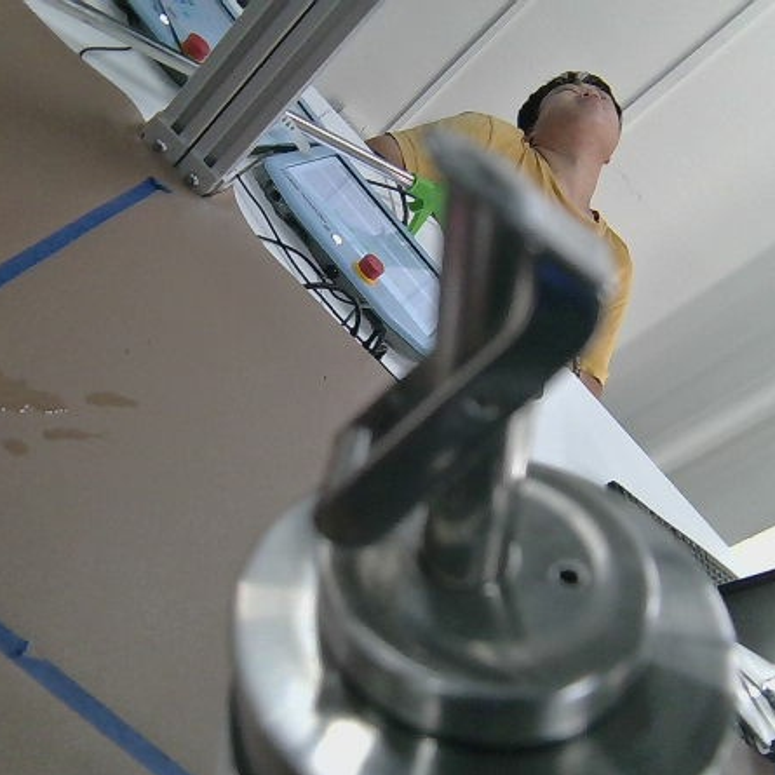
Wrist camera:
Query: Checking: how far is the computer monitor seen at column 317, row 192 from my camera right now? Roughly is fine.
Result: about 957 millimeters
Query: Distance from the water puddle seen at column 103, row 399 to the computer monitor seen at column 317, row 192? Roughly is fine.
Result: about 592 millimeters
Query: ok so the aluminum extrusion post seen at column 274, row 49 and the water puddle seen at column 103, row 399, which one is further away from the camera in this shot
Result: the aluminum extrusion post
